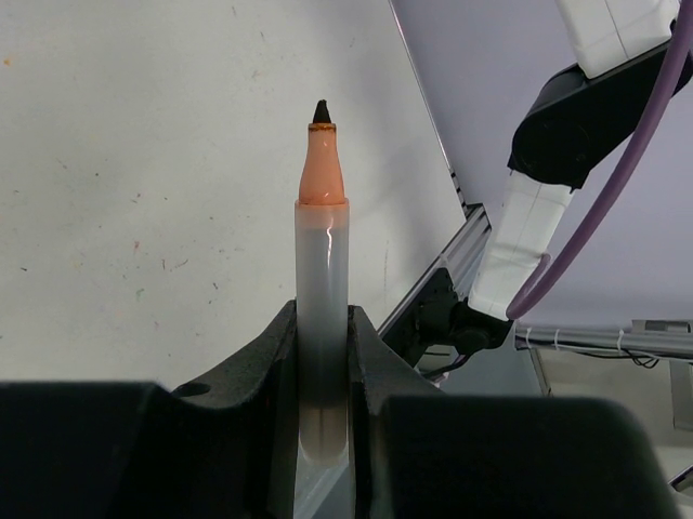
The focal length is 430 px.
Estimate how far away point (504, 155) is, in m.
0.71
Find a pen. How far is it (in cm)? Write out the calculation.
Pixel: (321, 216)
Opposite edges: (297, 283), (347, 283)
Size in the image = 347 - 297 = 50 px
Real size ≈ 1.3 cm
Distance from the camera = focal length × real size / size in the image = 430 × 1.3 / 50 = 11.2 cm
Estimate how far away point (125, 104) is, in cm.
34.6
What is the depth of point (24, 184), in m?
0.29
